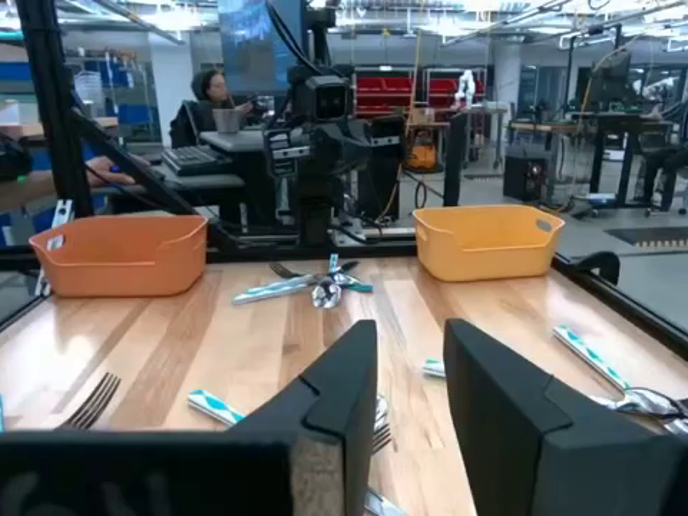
What's the distance from my viewpoint to point (x=635, y=165)?
4.33 meters

Could you estimate how far point (x=493, y=426) is from the camera?
0.07 meters

Please verify whether the lens is less than 0.82 meters from point (x=628, y=343).
yes

I want to know how far point (x=667, y=217) is from the camera.
4.09 meters

From the camera, how far is point (x=165, y=207)?
0.73 meters

How far back from the lens is point (x=638, y=148)?
4.12 meters

